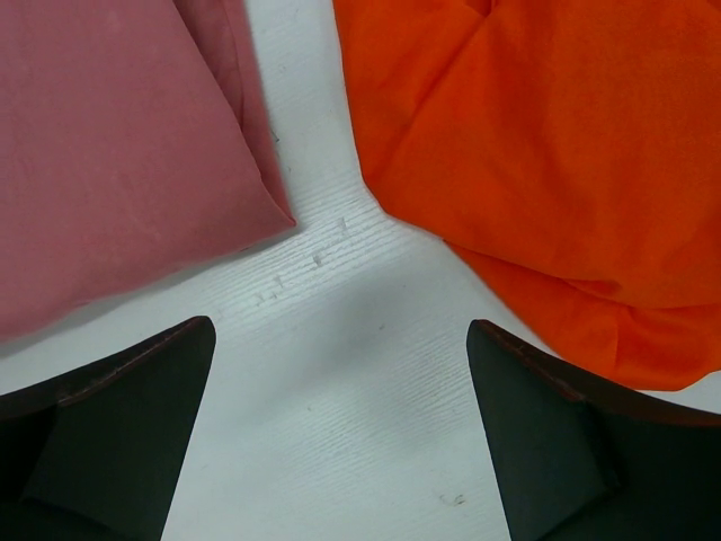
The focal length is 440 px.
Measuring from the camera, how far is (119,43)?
236mm

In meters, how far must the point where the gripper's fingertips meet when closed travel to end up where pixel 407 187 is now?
0.145

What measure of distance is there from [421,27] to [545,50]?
0.074m

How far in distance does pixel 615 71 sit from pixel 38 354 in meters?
0.396

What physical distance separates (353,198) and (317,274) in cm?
5.6

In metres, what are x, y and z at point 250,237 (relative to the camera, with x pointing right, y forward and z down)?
(-0.062, 0.260, -0.024)

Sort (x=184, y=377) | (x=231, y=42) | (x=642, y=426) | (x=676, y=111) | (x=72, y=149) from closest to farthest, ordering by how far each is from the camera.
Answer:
1. (x=642, y=426)
2. (x=184, y=377)
3. (x=676, y=111)
4. (x=72, y=149)
5. (x=231, y=42)

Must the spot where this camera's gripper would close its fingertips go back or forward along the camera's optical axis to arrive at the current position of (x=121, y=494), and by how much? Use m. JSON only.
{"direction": "back", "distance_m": 0.056}

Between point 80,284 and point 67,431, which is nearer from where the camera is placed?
point 67,431

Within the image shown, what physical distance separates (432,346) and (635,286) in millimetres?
126

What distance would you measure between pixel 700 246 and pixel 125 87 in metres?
0.329

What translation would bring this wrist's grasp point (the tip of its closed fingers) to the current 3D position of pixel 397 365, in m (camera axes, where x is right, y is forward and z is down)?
(0.033, 0.149, 0.043)

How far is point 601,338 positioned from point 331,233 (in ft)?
0.618

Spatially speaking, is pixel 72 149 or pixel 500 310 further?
pixel 500 310

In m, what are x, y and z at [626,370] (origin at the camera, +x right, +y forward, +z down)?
(0.172, 0.277, 0.059)

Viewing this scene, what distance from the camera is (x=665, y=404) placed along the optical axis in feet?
0.250

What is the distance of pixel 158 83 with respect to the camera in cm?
23.7

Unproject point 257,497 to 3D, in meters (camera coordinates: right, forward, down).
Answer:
(-0.069, 0.305, 0.153)

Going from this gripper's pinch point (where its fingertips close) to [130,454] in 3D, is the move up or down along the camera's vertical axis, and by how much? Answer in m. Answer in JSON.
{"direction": "down", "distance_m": 0.023}

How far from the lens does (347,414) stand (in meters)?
0.301

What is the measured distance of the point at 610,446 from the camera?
0.221 ft

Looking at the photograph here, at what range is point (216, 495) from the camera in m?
0.305

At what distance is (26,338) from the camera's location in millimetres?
306

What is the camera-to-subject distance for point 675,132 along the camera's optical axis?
8.69 inches

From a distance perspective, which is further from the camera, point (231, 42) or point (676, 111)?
point (231, 42)

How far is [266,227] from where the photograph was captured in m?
0.259

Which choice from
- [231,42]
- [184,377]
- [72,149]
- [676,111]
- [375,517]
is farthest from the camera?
[375,517]
